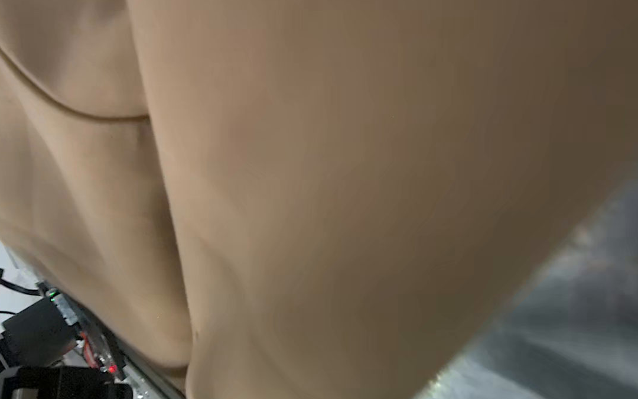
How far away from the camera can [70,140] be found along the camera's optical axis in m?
0.102

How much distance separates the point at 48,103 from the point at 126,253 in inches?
1.85

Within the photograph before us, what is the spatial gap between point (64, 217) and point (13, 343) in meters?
0.327

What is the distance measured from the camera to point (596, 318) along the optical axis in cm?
8.5

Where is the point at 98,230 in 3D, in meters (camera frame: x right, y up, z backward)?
(-0.072, -0.009, -0.121)

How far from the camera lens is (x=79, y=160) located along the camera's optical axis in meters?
0.105

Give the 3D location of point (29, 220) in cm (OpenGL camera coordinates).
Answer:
(-11.6, -0.8, -14.6)

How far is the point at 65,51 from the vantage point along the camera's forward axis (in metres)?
0.094

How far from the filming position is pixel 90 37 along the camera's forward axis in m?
0.092

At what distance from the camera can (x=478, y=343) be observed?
0.105 metres

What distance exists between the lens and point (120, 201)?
0.363ft

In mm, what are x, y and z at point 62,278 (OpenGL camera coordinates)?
(-106, -30, -151)

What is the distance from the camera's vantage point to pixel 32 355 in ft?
1.182

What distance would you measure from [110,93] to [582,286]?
11.2cm

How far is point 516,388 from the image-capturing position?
103 mm
